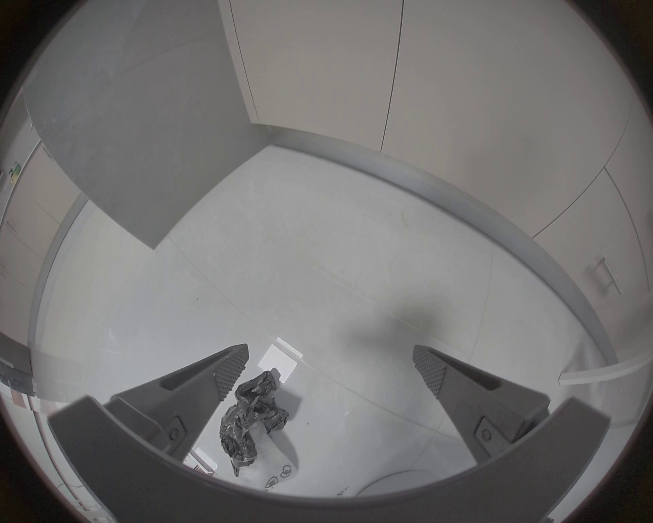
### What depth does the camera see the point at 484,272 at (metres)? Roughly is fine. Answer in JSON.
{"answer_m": 0.32}

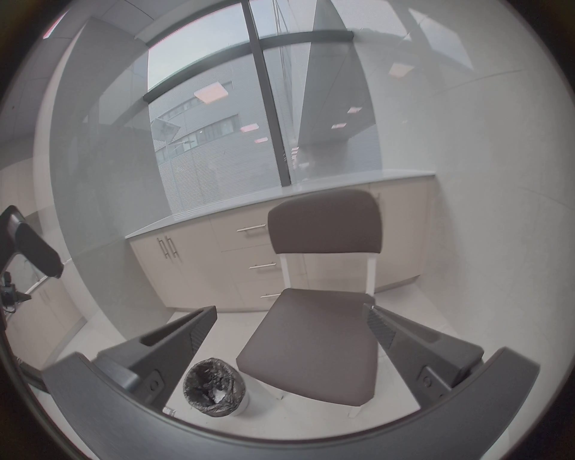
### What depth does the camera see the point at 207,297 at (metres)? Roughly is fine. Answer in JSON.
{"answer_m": 0.97}

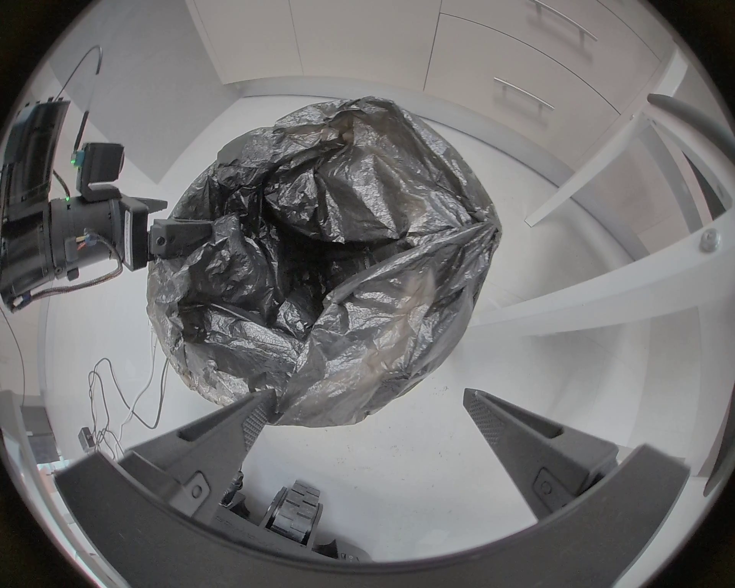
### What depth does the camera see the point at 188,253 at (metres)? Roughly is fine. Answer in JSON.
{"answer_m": 0.14}

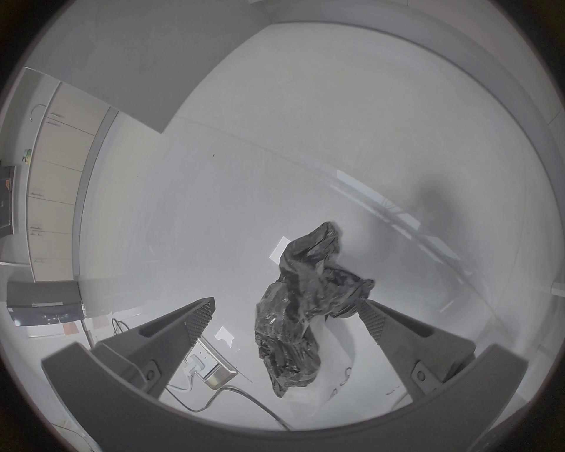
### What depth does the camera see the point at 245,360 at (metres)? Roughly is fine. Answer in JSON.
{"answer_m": 0.18}

